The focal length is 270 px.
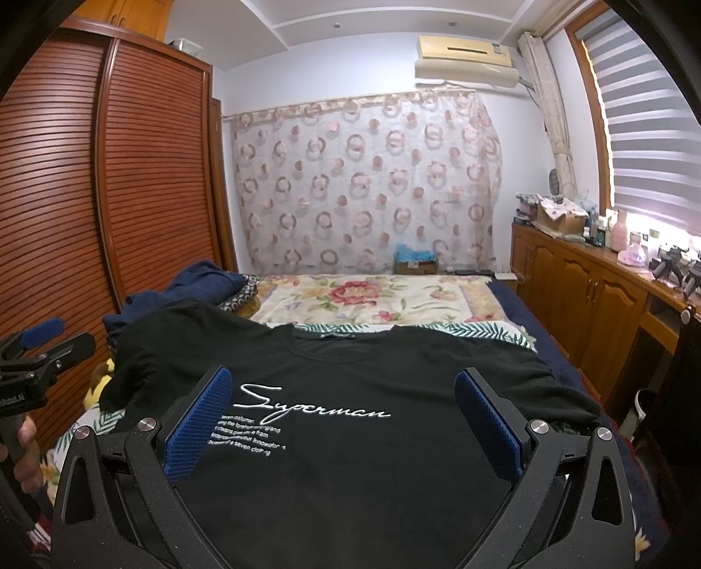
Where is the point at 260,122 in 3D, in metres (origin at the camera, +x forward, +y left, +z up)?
(1.915, 0.711, 1.436)

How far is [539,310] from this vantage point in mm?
1535

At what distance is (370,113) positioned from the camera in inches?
70.48

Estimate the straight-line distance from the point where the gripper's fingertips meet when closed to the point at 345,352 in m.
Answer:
0.275

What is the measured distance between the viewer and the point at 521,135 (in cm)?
160.1

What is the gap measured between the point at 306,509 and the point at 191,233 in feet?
4.224

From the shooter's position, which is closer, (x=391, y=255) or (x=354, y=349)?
(x=354, y=349)

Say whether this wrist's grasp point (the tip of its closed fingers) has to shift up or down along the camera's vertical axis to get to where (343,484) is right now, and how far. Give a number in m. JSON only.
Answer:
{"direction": "down", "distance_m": 0.134}

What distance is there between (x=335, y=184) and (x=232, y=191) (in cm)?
93.5

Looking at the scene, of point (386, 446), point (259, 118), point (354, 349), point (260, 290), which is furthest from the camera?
point (259, 118)

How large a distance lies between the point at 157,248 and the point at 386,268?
1.704 meters

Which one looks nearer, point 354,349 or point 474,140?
point 354,349

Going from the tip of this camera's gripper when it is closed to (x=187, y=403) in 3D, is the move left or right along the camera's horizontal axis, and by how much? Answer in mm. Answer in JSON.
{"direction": "left", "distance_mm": 57}

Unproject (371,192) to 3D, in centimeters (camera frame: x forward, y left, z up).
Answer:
(202.7, -21.8, 76.8)

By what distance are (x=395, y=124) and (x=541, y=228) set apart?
4.364ft

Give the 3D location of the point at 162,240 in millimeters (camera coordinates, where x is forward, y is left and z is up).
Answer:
(947, 768, 212)

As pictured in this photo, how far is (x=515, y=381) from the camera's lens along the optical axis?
0.911 ft

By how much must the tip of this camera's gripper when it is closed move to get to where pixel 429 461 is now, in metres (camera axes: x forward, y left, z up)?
(0.077, -0.079, -0.123)

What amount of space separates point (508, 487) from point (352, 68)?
2.485m

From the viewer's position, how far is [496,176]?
1.771m

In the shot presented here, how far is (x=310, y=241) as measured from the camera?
2.238 m

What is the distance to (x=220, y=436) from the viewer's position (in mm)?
252

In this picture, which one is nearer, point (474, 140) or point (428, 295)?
point (428, 295)

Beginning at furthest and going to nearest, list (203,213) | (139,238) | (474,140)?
(474,140)
(203,213)
(139,238)

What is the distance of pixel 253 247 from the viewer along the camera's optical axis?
92.04 inches

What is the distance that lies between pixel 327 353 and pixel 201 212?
1.185m

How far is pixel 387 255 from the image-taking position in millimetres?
2168
